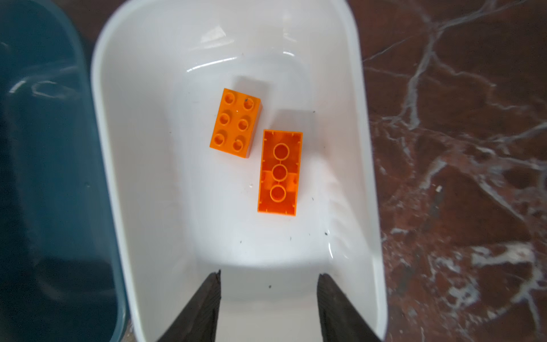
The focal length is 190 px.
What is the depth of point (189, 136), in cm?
18.2
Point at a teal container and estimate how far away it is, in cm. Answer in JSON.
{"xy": [63, 302], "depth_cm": 19.5}
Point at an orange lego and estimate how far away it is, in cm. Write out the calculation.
Position in the image: (282, 144)
Edge pixels: (260, 171), (298, 174)
Apparent size = √((298 - 260)² + (174 - 171)²) = 38 px
True size ≈ 3.1 cm
Depth = focal length × true size / apparent size = 190 × 3.1 / 38 = 15.5 cm
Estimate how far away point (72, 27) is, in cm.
12.0
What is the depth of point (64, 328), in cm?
16.7
